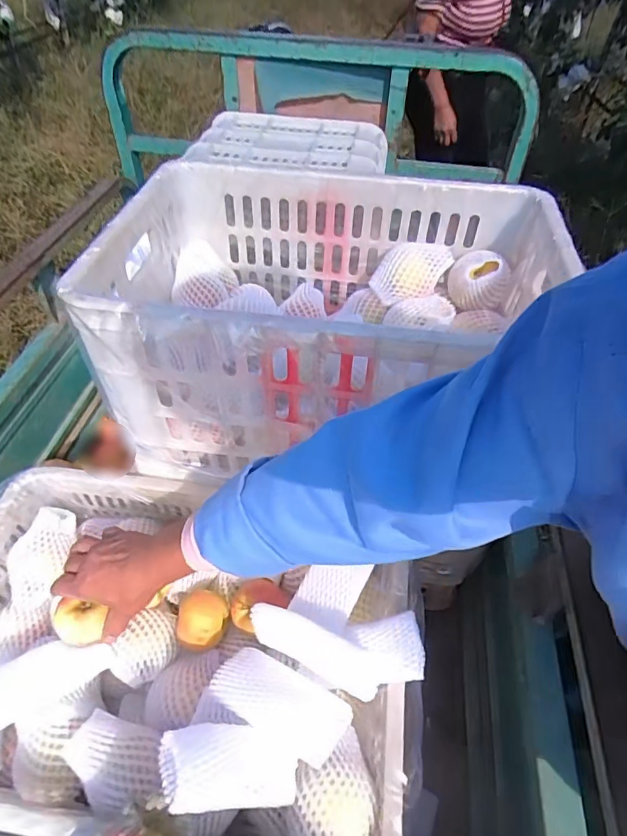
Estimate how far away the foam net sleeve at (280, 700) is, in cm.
47.4
